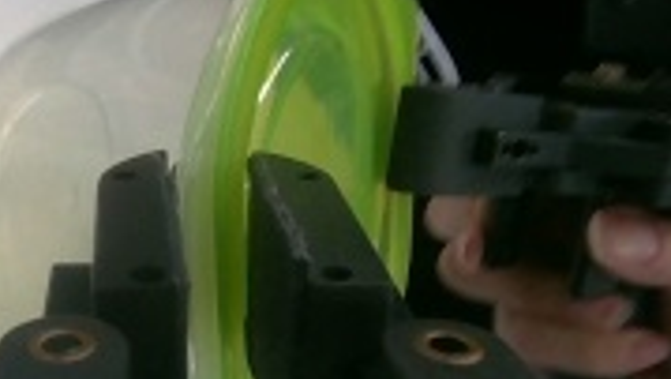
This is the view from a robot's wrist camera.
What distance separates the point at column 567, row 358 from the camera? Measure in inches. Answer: 11.0 in
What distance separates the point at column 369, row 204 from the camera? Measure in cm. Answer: 19.3 cm
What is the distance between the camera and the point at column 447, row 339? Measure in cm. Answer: 8.2 cm
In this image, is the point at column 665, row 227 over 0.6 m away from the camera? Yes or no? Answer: No
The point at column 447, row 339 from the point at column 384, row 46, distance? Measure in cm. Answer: 10.7 cm
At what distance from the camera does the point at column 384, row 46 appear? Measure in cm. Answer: 18.0 cm
